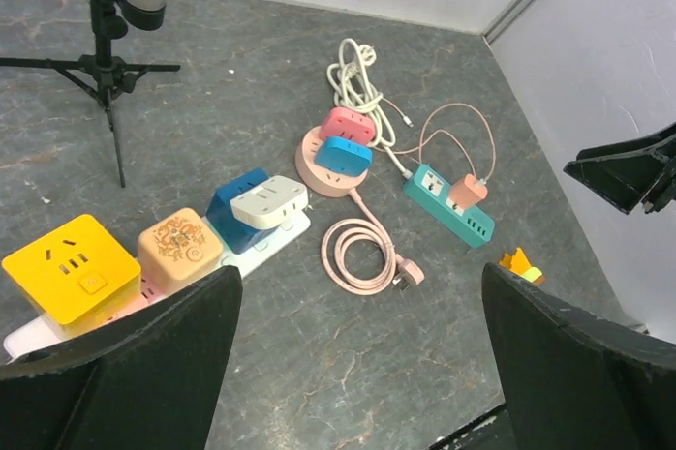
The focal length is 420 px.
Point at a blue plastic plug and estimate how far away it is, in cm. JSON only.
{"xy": [345, 157], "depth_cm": 52.9}
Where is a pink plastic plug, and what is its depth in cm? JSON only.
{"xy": [348, 125], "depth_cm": 54.6}
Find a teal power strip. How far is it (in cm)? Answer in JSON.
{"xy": [468, 223], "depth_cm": 65.0}
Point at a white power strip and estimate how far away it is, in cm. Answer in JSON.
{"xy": [34, 336], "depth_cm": 34.5}
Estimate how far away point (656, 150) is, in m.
0.394
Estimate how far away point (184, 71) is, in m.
0.552
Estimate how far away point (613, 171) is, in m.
0.425
